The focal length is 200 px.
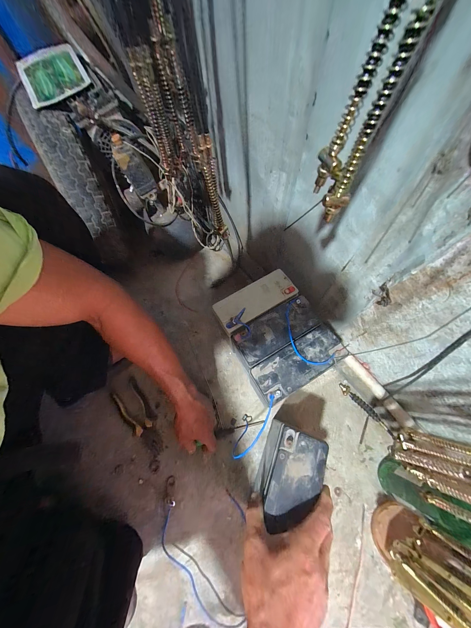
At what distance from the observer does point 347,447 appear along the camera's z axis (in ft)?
1.440

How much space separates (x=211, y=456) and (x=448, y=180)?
0.583m

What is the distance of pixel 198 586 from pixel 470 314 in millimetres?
618

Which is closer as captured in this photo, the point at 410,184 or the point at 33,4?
the point at 410,184

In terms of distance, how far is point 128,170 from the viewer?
1.458ft

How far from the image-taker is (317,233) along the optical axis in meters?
0.372

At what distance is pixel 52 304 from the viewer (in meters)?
0.230

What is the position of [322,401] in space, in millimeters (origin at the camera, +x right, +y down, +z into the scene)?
(209, 210, 481)

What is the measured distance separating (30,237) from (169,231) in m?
0.397

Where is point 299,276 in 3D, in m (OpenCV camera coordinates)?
(0.156, -0.091, 0.485)

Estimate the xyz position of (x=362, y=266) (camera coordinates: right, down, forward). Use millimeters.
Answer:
(207, -78, 326)

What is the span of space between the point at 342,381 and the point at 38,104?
2.915 ft

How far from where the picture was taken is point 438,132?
18.3 cm

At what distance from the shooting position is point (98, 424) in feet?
1.625

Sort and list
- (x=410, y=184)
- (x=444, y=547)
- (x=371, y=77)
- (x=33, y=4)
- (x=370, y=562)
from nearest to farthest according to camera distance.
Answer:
(x=371, y=77) < (x=410, y=184) < (x=444, y=547) < (x=370, y=562) < (x=33, y=4)

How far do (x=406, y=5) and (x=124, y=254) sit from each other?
74.1 cm

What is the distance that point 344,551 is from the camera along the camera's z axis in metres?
0.375

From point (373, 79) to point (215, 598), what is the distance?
2.319 ft

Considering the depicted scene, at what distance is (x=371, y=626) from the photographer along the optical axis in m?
0.335

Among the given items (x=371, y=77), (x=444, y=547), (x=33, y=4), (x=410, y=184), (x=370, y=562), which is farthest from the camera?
(x=33, y=4)

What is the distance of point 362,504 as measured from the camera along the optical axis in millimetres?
401

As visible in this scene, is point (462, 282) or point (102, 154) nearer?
point (462, 282)
